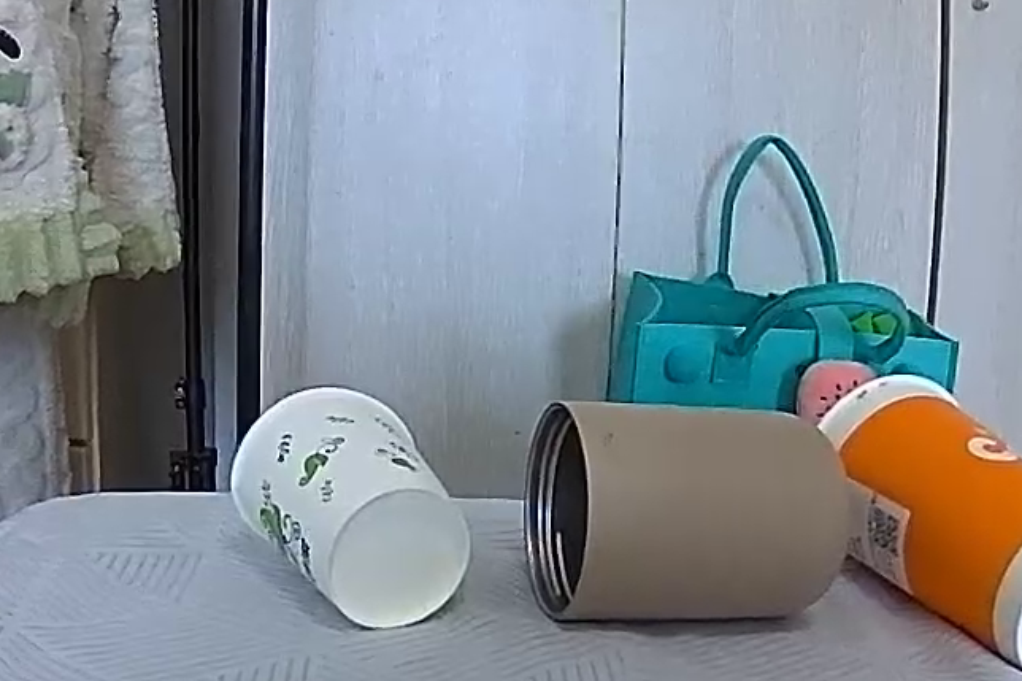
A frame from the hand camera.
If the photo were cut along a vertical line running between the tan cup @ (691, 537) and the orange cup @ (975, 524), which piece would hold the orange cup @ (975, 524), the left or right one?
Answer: Right
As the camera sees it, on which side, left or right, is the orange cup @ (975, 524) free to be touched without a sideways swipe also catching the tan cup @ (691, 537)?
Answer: Right
